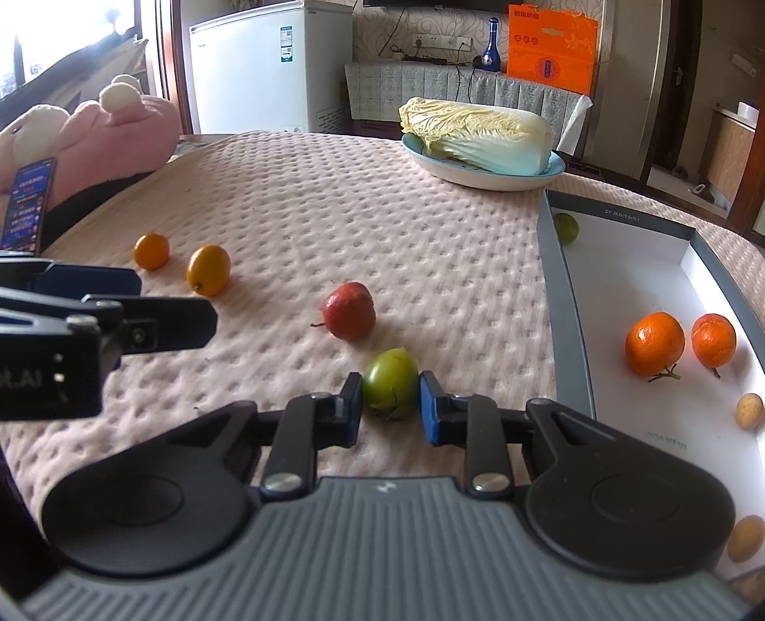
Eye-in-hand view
- the red fruit at pixel column 349, row 315 width across: 1.1 inches
- lens-to-green fruit at pixel column 391, row 378 distance: 5.7 inches
- the pink plush toy or the red fruit at pixel column 349, row 315 farther away: the pink plush toy
- 3D distance between the orange at pixel column 654, row 343 and the green fruit at pixel column 391, row 378: 5.8 inches
